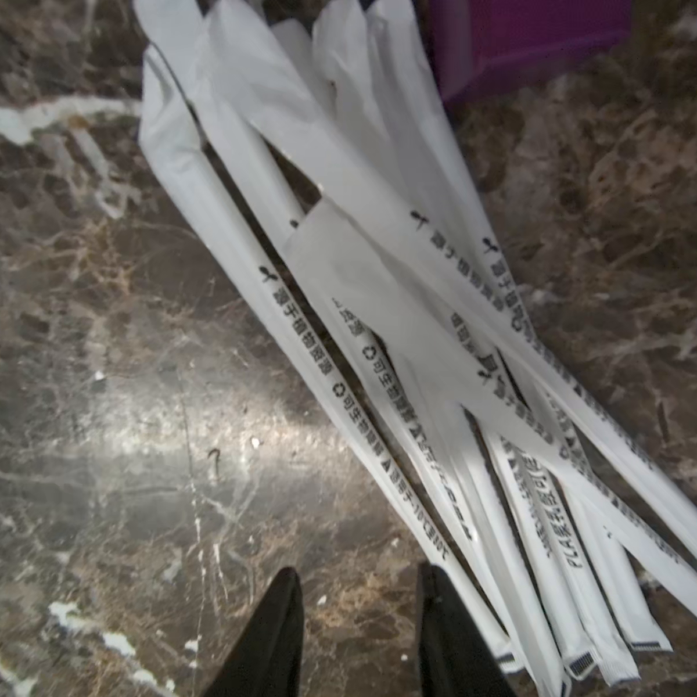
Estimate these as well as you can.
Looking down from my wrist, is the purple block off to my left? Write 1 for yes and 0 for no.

0

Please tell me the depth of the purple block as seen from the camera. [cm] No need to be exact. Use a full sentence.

From the lens, the purple block is about 7 centimeters away.

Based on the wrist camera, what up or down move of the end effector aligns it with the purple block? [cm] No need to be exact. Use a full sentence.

In the gripper's frame, the purple block sits relative to its pointing line, up or down, at 10 centimeters up.

